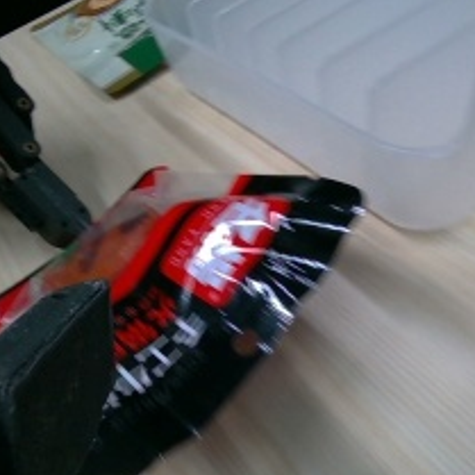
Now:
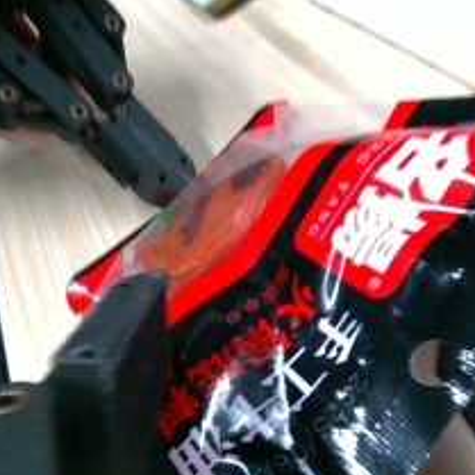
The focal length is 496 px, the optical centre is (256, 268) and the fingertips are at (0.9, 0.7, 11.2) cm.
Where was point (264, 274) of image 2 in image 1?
[141, 291]
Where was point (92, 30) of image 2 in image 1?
[7, 109]
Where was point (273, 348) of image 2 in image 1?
[146, 338]
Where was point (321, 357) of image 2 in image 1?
[178, 341]
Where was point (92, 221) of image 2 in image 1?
[0, 262]
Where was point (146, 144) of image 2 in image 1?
[51, 197]
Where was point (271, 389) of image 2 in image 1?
[144, 363]
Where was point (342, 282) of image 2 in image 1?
[192, 295]
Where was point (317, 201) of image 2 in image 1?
[175, 241]
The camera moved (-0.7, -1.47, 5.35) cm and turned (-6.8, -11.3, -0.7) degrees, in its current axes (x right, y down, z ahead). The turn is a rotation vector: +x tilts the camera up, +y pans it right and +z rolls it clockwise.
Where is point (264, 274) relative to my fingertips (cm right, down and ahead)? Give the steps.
In image 1: (141, 291)
Lens distortion: small
Corrected for the turn = (141, 291) rotated by (6.8, 11.3, 0.7) degrees = (241, 231)
Parallax in y = 231 - 274 = -43 px
Pixels from centre = 231 - 268 = -37 px
Depth = (focal length * move down - pixels from centre * move ahead) / parallax = (496 * (-1.47) - (-37) * 5.35) / (-43) = (-729.12 - (-197.95)) / (-43) = -531.17 / (-43) = 12.4 cm
Right of the camera = (x - centre x) * depth / focal length = (264 - 256) * 12.4 / 496 = 0.2 cm
Down from the camera = (y - centre y) * depth / focal length = (274 - 268) * 12.4 / 496 = 0.2 cm
From the fingertips = (right, down, depth) - fingertips = (0.2, 0.2, 12.4) - (0.9, 0.7, 11.2) = (-0.7, -0.5, 1.2) cm
Would closing now pinch that exact spot? maybe
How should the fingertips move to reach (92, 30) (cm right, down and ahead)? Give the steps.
In image 1: (7, 109)
Lens distortion: small
Corrected for the turn = (7, 109) rotated by (6.8, 11.3, 0.7) degrees = (114, 54)
Parallax in y = 54 - 30 = 24 px
Pixels from centre = 54 - 268 = -214 px
Depth = (focal length * move down - pixels from centre * move ahead) / parallax = (496 * (-1.47) - (-214) * 5.35) / 24 = (-729.12 - (-1144.9)) / 24 = 415.78 / 24 = 17.3 cm
Right of the camera = (x - centre x) * depth / focal length = (92 - 256) * 17.3 / 496 = -5.7 cm
Down from the camera = (y - centre y) * depth / focal length = (30 - 268) * 17.3 / 496 = -8.3 cm
From the fingertips = (right, down, depth) - fingertips = (-5.7, -8.3, 17.3) - (0.9, 0.7, 11.2) = (-6.6, -9.0, 6.1) cm
Would closing now pinch that exact spot? no
